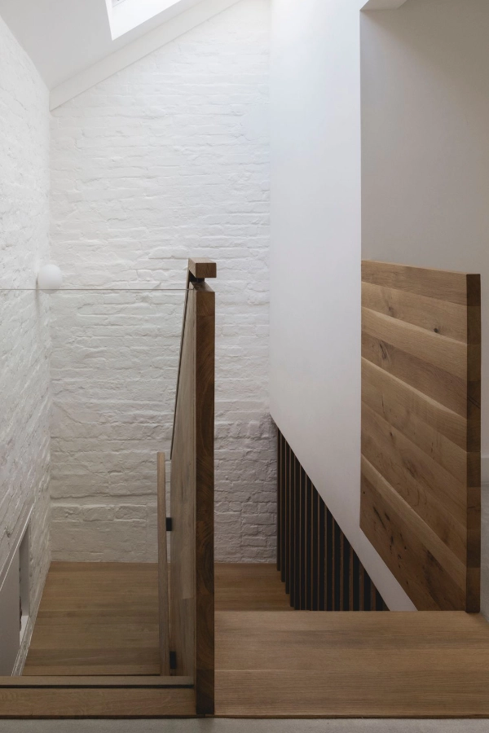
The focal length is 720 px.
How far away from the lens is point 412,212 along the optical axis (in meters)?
2.67

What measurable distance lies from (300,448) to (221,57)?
2.62 meters

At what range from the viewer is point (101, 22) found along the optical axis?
3.84 meters

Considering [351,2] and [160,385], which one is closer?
[160,385]

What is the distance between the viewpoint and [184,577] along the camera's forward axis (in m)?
1.62

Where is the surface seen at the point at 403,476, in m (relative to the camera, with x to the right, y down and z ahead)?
(0.46, 0.32, 2.09)

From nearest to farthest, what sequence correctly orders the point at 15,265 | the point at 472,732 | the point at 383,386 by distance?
the point at 472,732
the point at 383,386
the point at 15,265

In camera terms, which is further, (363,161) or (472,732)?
(363,161)

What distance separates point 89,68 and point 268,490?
3.03 metres

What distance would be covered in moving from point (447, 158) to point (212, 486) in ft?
6.16

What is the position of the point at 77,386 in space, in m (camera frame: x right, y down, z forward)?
(-0.42, 0.05, 1.80)

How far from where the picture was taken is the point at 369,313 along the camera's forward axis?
8.09 ft

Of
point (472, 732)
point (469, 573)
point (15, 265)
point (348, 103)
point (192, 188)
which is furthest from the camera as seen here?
point (192, 188)

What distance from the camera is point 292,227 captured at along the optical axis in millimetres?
4027

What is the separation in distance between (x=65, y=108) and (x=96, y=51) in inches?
18.3

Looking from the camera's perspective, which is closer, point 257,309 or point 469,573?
point 469,573

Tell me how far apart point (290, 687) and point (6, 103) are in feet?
9.48

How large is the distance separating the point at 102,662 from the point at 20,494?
502 millimetres

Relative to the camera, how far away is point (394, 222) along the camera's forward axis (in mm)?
2639

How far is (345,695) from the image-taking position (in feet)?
4.72

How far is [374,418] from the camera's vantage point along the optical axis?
2402 mm

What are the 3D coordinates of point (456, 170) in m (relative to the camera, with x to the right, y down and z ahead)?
(0.81, -0.75, 2.74)

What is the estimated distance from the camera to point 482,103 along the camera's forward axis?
2730 millimetres
